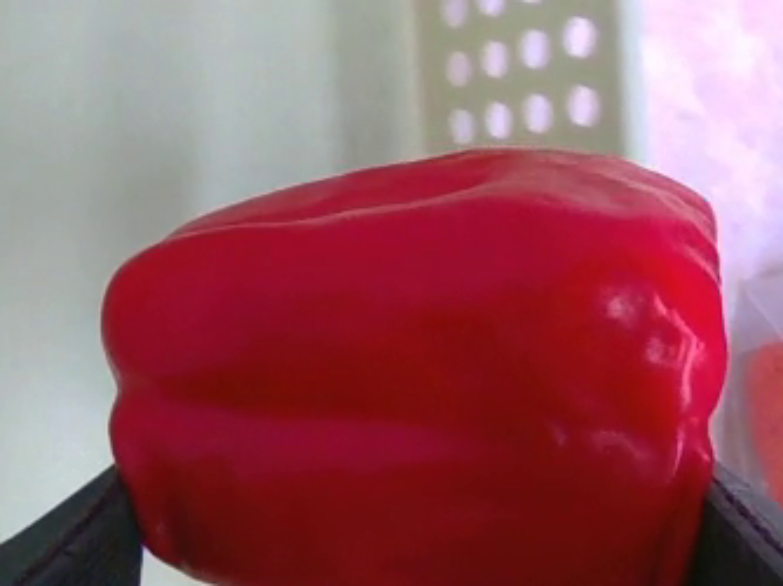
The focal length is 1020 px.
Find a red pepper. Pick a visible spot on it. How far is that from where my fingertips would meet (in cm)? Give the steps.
Where the fingertips would meet: at (419, 484), depth ~ 14.9 cm
Red pepper: at (418, 423), depth ~ 12.3 cm
Forward = object depth - fingertip depth = 12.3 - 14.9 = -2.6 cm
Right of the fingertips ~ 0.0 cm
Down from the fingertips ~ -1.1 cm
Straight-line distance = sqrt(forward**2 + right**2 + down**2) = sqrt((-2.6)**2 + 0.0**2 + (-1.1)**2) = 2.8 cm
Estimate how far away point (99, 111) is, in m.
0.241
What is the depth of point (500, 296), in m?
0.117
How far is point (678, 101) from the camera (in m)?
0.331
